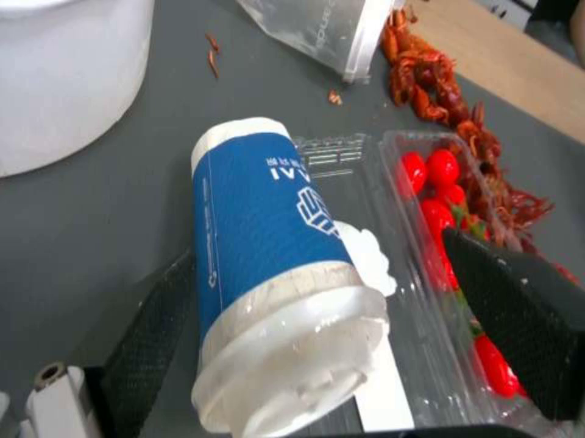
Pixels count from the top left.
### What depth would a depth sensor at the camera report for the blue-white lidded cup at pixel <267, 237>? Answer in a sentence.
The blue-white lidded cup at pixel <267, 237> lies at roughly 12.6 cm from the camera.

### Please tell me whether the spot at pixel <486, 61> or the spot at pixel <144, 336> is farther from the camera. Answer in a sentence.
Measured from the camera, the farther of the spot at pixel <486, 61> and the spot at pixel <144, 336> is the spot at pixel <486, 61>.

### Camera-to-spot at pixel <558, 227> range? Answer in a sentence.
From the viewpoint of this photo, the spot at pixel <558, 227> is 34.7 cm away.

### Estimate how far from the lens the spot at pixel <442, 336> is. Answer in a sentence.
Looking through the camera, the spot at pixel <442, 336> is about 21.1 cm away.

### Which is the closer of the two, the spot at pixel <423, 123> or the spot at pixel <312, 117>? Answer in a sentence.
Of the spot at pixel <312, 117> and the spot at pixel <423, 123>, the one nearer the lens is the spot at pixel <312, 117>.

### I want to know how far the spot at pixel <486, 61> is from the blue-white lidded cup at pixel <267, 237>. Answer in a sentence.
The straight-line distance between the spot at pixel <486, 61> and the blue-white lidded cup at pixel <267, 237> is 51.6 cm.

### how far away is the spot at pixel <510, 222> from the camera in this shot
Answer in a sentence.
From the lens, the spot at pixel <510, 222> is about 27.0 cm away.

